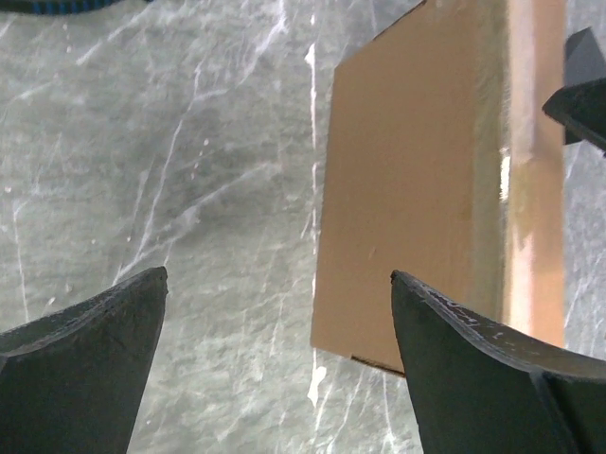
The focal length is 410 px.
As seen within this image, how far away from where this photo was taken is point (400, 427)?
401mm

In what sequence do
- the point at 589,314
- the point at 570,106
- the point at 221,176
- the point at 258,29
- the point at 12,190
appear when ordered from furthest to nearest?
the point at 589,314 > the point at 258,29 > the point at 221,176 > the point at 12,190 > the point at 570,106

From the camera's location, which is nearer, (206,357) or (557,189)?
(557,189)

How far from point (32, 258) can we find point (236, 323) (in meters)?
0.149

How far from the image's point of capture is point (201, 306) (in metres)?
0.310

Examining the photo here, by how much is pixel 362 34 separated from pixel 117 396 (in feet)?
1.329

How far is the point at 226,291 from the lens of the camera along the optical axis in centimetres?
32.2

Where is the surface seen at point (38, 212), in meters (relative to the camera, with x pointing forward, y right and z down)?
(0.261, -0.172, -0.010)

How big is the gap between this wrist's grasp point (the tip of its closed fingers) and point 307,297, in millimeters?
214

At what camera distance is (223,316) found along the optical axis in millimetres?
319

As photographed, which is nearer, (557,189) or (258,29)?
(557,189)

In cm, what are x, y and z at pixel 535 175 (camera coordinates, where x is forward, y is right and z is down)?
(22.0, 12.4, -2.8)

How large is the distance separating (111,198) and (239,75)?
0.146m

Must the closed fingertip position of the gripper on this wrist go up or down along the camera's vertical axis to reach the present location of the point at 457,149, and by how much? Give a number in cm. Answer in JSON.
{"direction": "up", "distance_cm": 6.4}

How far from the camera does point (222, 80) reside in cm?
33.3

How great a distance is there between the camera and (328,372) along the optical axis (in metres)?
0.364

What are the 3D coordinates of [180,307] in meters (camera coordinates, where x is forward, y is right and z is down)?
(0.302, -0.092, 0.060)

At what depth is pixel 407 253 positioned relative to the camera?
0.267 meters

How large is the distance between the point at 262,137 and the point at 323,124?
0.214 feet

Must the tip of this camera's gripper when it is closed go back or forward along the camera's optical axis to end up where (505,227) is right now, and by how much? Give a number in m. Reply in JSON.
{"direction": "forward", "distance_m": 0.060}

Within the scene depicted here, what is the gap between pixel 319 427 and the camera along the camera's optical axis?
35.5 centimetres

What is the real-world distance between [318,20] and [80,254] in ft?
0.968

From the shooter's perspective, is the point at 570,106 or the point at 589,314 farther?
the point at 589,314

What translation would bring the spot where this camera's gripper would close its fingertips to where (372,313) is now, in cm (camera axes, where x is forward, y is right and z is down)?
(14.1, 5.8, 4.3)

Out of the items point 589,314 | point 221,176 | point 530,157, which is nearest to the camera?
point 530,157

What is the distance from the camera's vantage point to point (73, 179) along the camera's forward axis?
0.893 feet

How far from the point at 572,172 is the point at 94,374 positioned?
2.258ft
